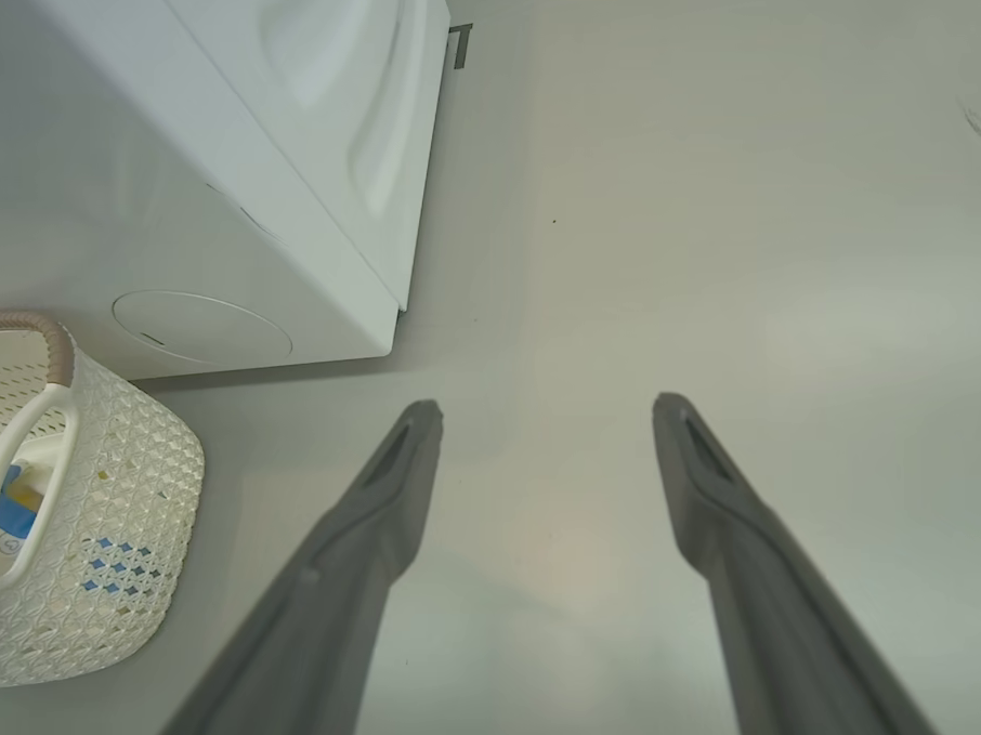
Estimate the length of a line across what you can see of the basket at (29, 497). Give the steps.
Physical size ≈ 21.2 cm
Endpoints: (29, 313), (29, 683)
Size in pixels = 683 - 313 = 370 px
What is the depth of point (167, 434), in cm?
36.2
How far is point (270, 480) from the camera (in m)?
0.388
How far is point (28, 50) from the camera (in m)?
0.172
